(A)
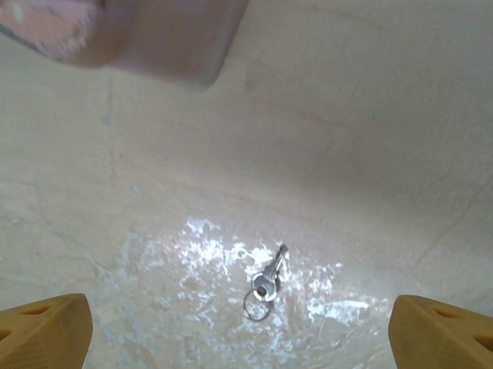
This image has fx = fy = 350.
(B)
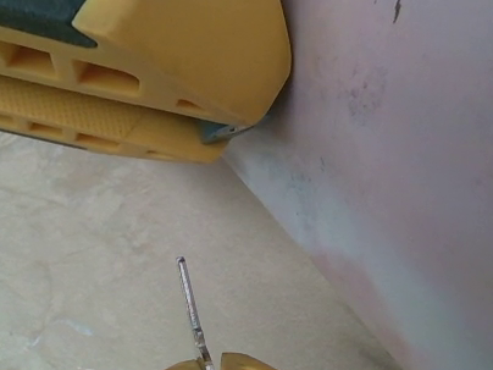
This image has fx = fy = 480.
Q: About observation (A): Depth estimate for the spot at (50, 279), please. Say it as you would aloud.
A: twenty-three centimetres
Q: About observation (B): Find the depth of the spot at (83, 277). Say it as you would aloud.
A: twenty centimetres
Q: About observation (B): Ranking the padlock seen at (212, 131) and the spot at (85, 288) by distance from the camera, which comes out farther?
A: the spot at (85, 288)
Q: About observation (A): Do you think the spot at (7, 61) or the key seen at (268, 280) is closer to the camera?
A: the key seen at (268, 280)
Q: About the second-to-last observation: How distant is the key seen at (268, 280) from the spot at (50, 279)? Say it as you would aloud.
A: sixteen centimetres
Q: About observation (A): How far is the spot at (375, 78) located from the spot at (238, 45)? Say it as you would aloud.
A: six centimetres
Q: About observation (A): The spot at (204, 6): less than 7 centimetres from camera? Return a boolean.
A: false
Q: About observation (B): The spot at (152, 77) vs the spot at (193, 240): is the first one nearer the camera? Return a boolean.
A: true
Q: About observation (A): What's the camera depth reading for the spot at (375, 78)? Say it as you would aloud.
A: fifteen centimetres
